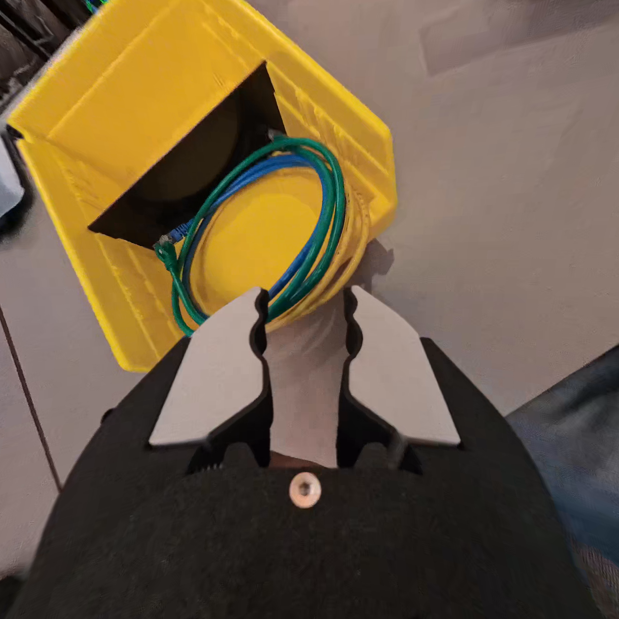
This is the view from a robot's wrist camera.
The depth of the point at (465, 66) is 23.6 centimeters.
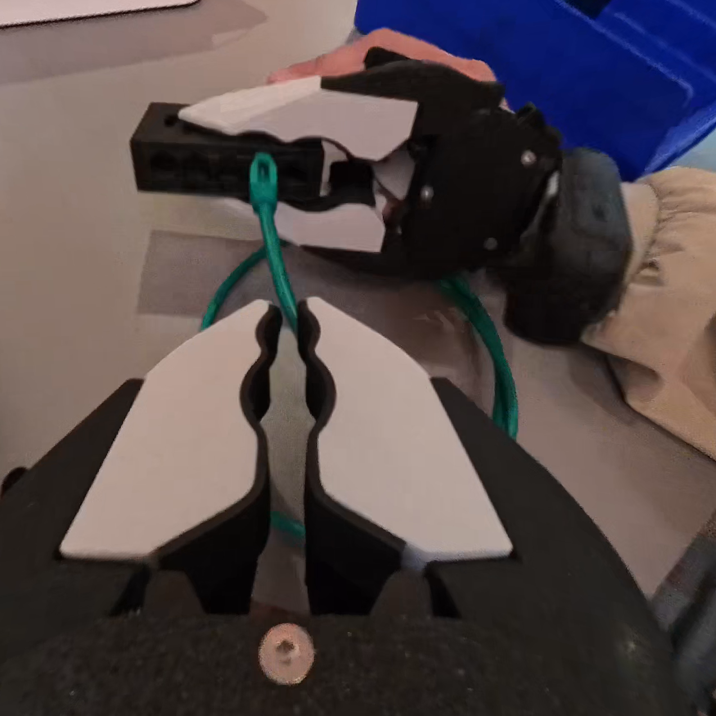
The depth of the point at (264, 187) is 17.8 centimeters.
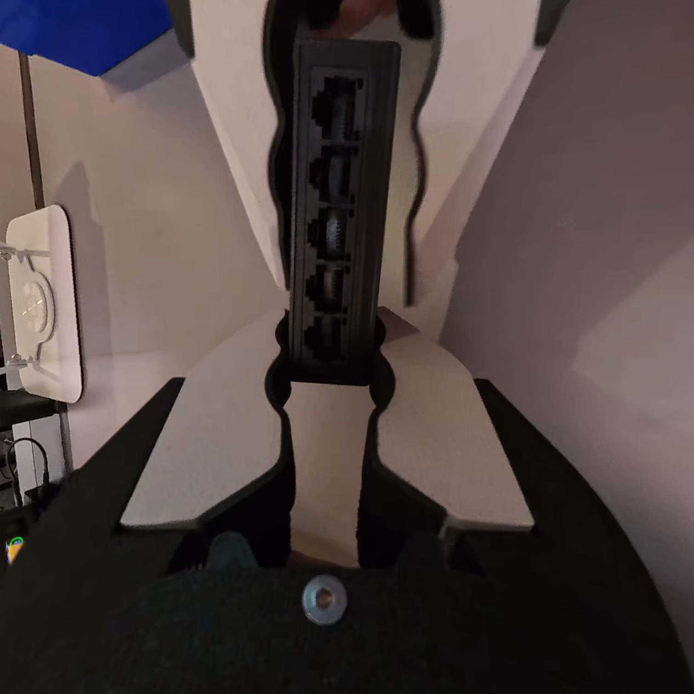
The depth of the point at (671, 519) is 17.0 centimeters.
